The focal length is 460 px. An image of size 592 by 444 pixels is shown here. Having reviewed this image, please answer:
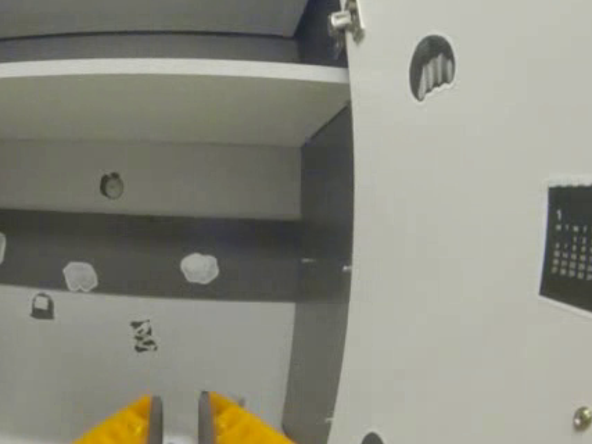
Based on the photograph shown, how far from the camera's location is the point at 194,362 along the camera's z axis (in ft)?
1.804

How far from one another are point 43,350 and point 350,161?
47.8cm

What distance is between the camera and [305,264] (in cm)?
53.2

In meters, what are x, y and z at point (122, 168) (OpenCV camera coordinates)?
(-0.228, -0.081, 0.551)

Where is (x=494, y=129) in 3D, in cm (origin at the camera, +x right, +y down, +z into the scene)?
(8.2, -4.0, 16.4)

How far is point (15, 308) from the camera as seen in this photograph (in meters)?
0.502

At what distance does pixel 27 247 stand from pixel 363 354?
47.0cm

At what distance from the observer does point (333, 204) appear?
42.2cm

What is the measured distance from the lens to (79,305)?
523mm

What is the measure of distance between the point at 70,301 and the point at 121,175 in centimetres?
20.6

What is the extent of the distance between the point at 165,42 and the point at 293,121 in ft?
0.872

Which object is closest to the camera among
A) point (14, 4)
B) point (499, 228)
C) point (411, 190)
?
point (499, 228)

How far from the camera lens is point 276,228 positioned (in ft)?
1.920

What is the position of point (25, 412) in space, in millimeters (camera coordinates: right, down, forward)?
(-350, 307, 472)

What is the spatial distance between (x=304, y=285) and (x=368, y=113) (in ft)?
0.961

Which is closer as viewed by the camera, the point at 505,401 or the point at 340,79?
the point at 505,401

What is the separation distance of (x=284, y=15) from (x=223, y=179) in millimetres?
264

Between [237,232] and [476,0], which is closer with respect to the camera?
[476,0]

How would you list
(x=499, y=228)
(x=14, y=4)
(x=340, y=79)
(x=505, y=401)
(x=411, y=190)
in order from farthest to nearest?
1. (x=14, y=4)
2. (x=340, y=79)
3. (x=411, y=190)
4. (x=499, y=228)
5. (x=505, y=401)

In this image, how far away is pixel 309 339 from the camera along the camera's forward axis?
0.482 m

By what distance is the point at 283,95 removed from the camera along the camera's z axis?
0.382 m

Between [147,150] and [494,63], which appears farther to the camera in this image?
[147,150]

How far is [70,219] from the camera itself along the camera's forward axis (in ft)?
1.735
